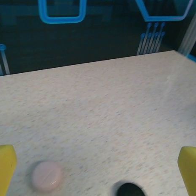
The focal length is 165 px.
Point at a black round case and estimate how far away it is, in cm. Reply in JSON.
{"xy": [130, 189], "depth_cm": 26.2}
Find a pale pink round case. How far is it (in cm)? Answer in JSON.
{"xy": [47, 176], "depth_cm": 26.1}
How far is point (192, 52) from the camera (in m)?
0.783
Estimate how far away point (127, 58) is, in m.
0.668
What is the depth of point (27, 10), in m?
0.419
